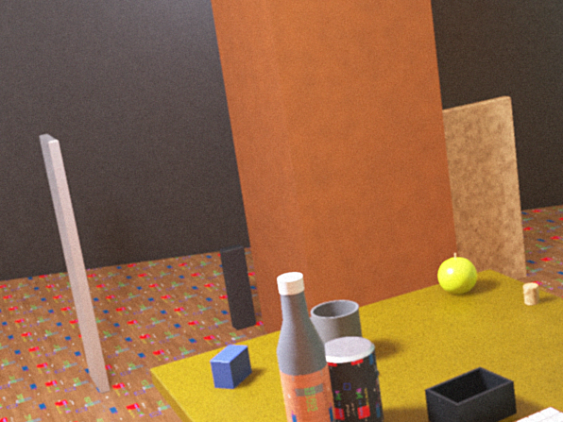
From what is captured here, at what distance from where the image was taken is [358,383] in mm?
1252

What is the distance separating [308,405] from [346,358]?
79 millimetres

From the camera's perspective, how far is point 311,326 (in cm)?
120.7

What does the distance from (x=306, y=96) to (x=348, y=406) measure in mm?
1810

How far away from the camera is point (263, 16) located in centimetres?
293.8

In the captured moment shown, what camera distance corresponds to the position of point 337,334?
4.836 feet

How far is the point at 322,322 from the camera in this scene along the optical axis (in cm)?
147.6

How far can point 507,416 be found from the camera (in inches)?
49.63

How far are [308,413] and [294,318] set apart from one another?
12.0 centimetres

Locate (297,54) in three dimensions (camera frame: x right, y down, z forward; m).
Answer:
(0.046, -0.464, 2.934)

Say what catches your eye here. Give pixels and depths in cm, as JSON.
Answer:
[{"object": "cylinder", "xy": [531, 294], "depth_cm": 160.7}, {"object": "can", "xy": [354, 385], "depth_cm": 125.1}, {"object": "tray", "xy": [473, 408], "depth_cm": 123.0}]

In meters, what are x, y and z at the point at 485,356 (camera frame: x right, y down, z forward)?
(0.298, 0.213, 1.449)

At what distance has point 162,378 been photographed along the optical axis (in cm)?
154.9

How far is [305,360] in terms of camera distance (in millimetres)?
1196

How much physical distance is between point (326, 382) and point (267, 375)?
29.4 centimetres
